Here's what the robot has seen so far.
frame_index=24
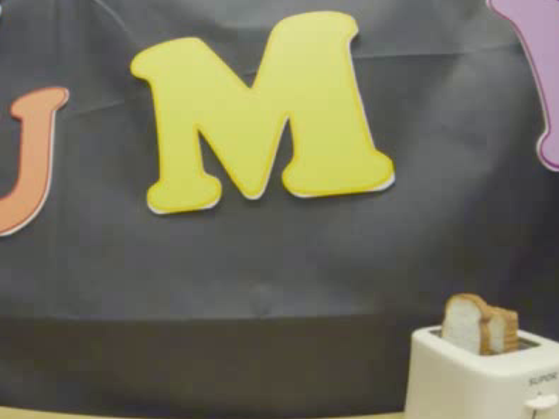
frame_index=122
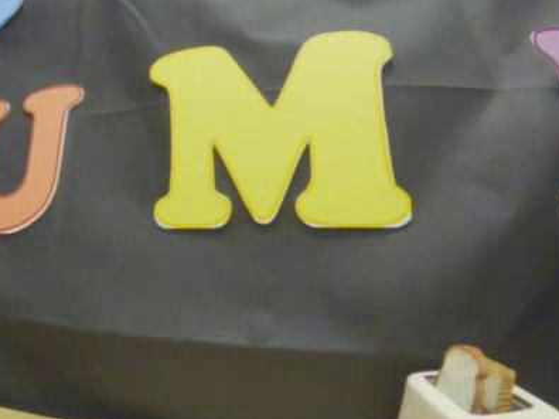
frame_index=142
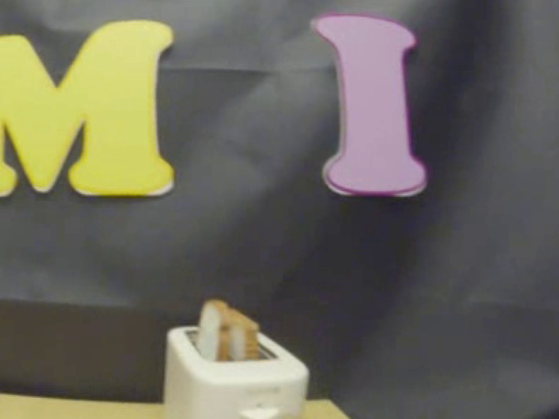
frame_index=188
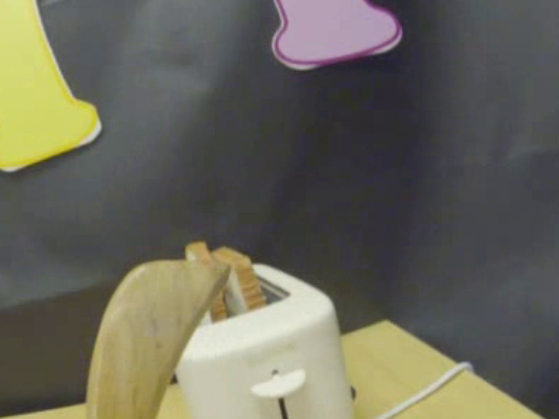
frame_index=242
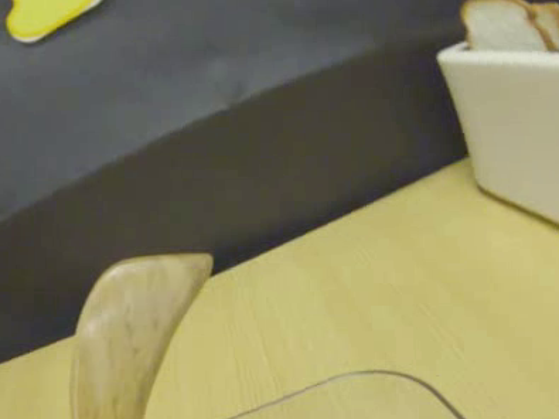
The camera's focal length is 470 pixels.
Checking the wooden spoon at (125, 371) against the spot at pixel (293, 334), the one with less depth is the wooden spoon at (125, 371).
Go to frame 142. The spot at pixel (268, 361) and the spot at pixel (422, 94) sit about 19.4 in from each other.
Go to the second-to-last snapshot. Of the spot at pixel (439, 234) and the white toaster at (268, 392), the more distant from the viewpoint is the spot at pixel (439, 234).
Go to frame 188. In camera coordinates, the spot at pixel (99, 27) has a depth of 19.9 in.
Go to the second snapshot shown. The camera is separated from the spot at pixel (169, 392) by 26.4 in.
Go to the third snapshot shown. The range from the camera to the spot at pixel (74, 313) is 24.6 in.
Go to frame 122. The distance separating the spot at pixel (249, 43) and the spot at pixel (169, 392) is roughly 25.7 in.
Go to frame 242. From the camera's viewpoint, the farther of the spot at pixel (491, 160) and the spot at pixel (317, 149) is the spot at pixel (317, 149).
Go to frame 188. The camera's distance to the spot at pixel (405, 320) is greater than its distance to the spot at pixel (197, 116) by 3.1 in.
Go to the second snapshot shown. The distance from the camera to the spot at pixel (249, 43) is 28.6 in.
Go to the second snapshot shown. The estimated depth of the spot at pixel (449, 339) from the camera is 23.5 in.
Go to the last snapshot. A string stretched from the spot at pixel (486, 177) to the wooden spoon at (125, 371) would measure 18.0 in.
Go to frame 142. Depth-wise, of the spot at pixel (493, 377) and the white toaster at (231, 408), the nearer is the white toaster at (231, 408).
